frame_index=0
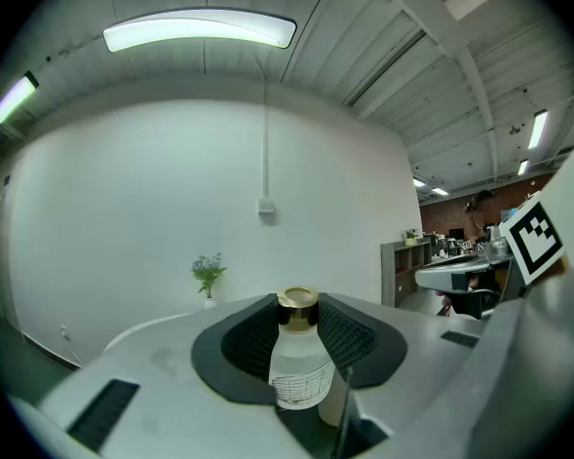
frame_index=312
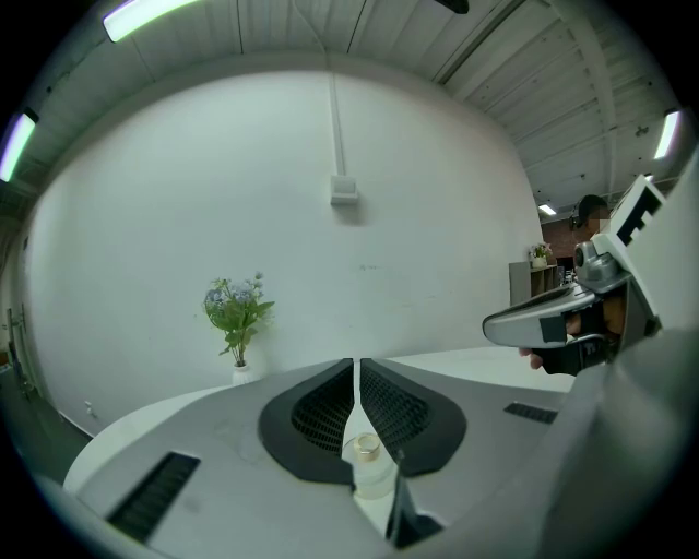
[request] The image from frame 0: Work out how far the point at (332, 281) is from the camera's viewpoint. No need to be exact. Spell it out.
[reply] ninety-six centimetres
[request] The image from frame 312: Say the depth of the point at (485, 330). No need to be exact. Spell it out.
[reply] fourteen centimetres
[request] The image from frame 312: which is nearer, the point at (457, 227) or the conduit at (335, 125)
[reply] the conduit at (335, 125)
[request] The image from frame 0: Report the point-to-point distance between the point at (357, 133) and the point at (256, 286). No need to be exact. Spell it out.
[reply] one hundred sixty centimetres
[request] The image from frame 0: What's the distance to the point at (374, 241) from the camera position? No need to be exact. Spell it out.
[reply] one hundred twelve centimetres
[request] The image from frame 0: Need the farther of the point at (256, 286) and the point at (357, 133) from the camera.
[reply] the point at (357, 133)
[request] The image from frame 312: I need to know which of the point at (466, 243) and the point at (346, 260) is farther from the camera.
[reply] the point at (466, 243)
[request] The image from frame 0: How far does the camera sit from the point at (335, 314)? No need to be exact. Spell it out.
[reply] eight centimetres
